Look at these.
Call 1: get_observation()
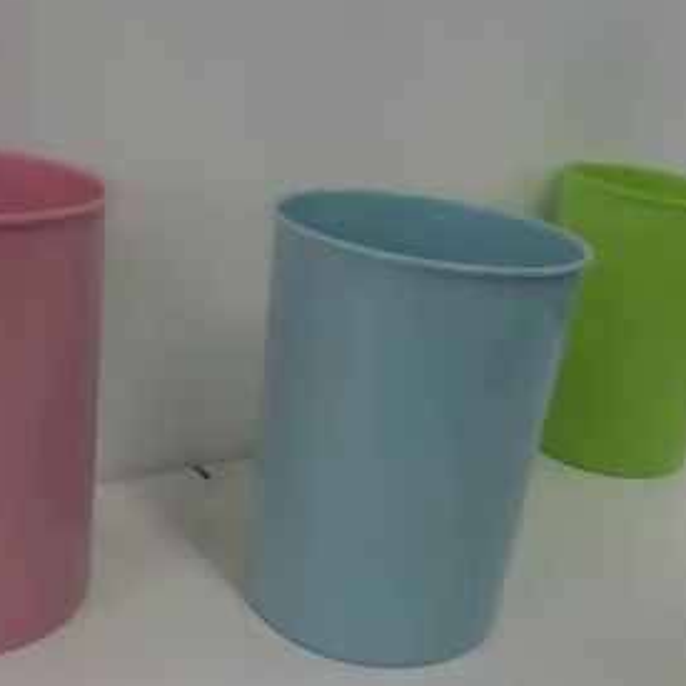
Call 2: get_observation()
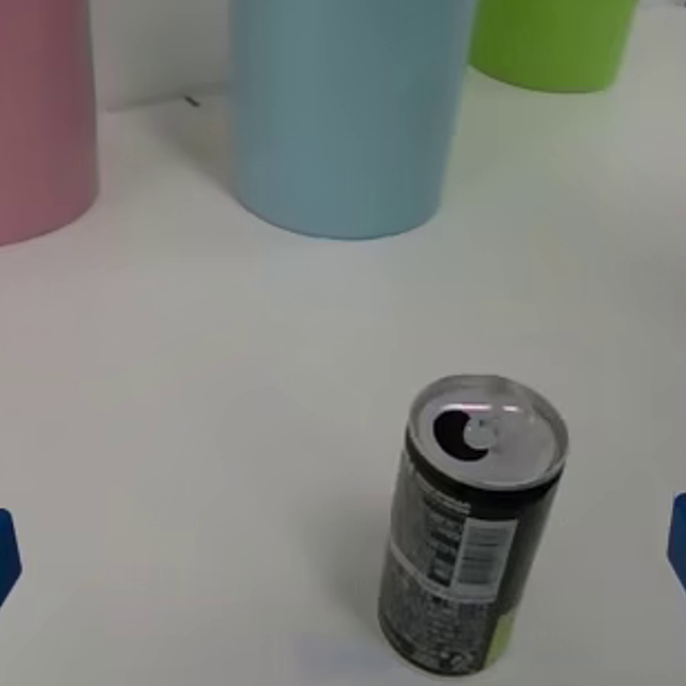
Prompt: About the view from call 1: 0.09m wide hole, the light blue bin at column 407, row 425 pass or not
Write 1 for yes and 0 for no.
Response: 0

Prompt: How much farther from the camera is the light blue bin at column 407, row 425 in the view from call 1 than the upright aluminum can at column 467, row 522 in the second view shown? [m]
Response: 0.197m.

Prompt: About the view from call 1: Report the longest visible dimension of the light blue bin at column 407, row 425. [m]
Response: Approx. 0.269m.

